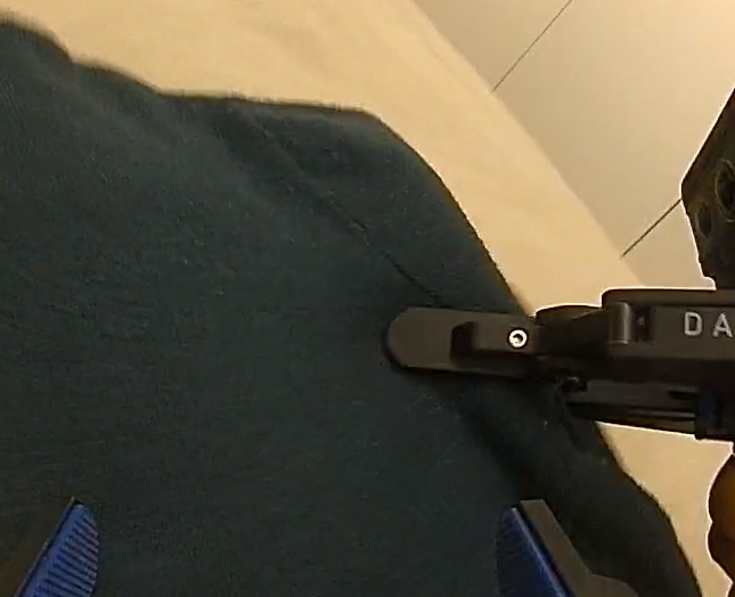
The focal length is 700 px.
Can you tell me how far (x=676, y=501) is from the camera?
0.409 meters

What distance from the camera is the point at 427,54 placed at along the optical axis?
0.753 m

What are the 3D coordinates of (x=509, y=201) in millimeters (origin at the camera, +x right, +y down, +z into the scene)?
(123, -84, 592)

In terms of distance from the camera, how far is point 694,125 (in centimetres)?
130.3

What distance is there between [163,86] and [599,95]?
1253mm

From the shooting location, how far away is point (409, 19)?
32.45 inches

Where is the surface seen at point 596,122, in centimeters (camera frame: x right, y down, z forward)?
(50.2, -38.2, 144.2)

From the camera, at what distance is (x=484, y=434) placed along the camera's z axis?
0.825 ft

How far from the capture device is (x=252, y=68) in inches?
18.61

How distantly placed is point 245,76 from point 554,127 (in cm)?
118.1

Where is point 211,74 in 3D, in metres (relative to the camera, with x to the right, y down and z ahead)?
(-0.099, -0.147, 0.434)

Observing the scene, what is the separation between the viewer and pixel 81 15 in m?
0.397

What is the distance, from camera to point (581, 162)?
1.470 meters

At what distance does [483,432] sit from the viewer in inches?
9.91

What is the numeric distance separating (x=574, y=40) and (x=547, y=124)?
0.206m

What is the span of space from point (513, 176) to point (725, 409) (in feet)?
1.563
